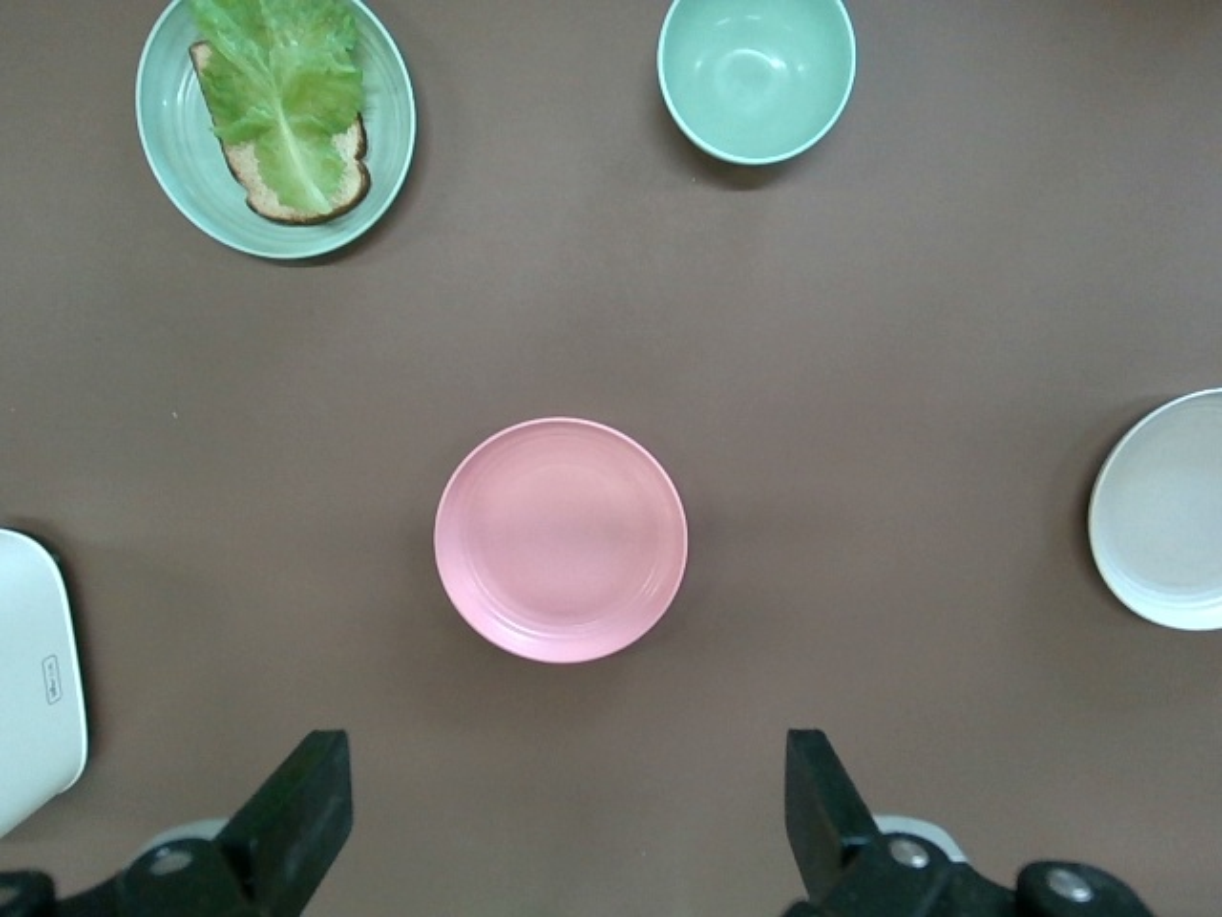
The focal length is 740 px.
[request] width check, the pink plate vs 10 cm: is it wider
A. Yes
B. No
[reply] A.
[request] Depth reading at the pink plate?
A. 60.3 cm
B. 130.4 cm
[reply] A.
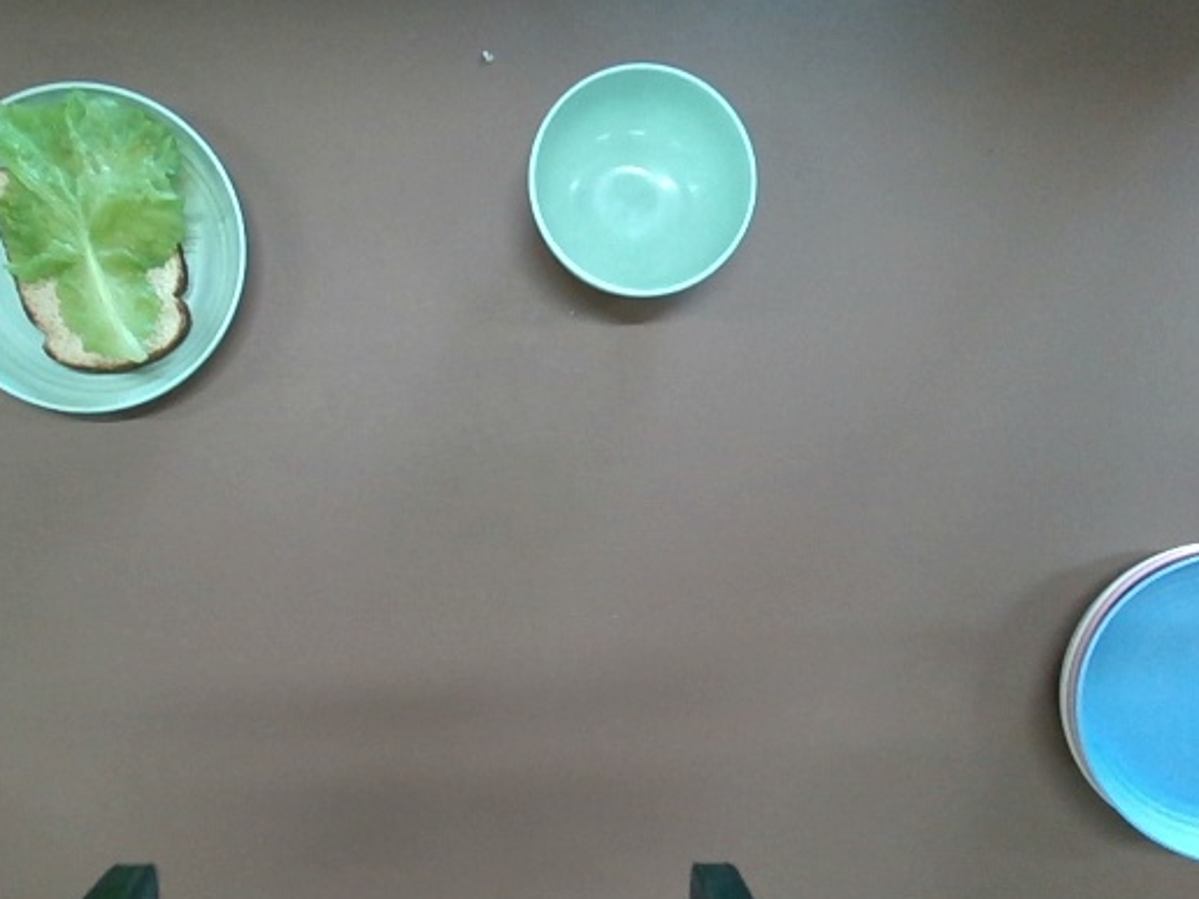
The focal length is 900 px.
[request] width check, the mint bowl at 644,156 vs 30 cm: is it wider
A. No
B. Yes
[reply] A.
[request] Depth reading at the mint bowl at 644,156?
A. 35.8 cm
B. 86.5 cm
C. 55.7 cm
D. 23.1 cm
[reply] C.
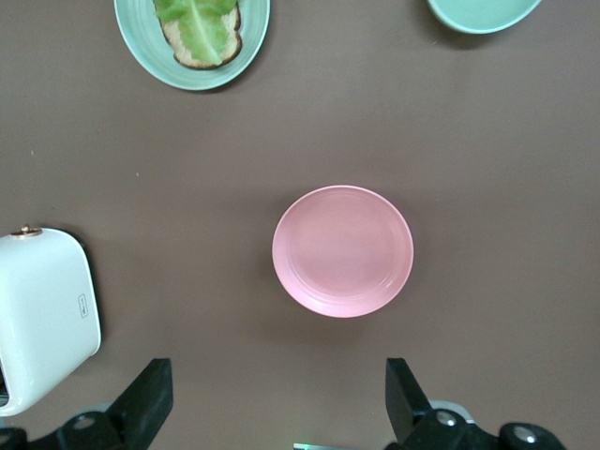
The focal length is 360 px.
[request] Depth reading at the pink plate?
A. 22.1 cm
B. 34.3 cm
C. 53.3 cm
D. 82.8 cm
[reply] C.
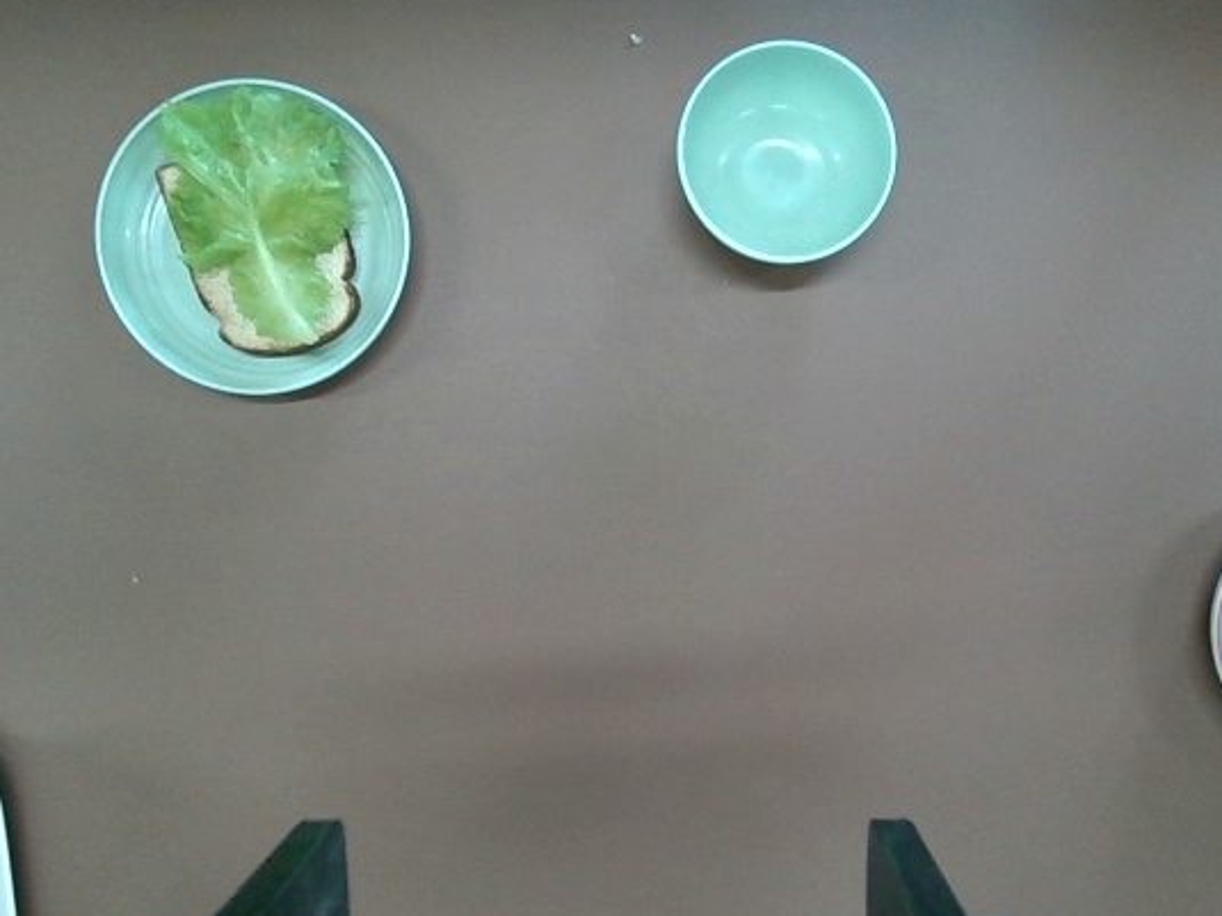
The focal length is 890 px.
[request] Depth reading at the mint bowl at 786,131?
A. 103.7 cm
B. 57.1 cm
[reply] B.
